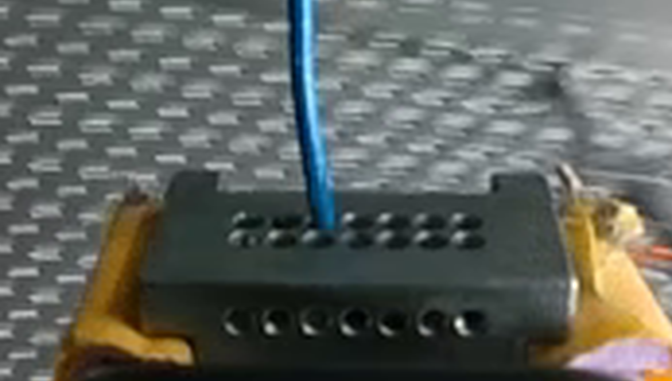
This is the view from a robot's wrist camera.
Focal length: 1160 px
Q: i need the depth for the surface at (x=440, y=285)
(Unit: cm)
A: 11.7cm.
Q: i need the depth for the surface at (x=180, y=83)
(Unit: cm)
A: 45.8cm.
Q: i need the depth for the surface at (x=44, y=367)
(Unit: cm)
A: 51.5cm.
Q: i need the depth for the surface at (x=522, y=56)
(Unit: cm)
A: 44.5cm.
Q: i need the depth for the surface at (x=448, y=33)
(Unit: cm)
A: 44.3cm.
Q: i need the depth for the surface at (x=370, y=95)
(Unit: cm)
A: 45.5cm.
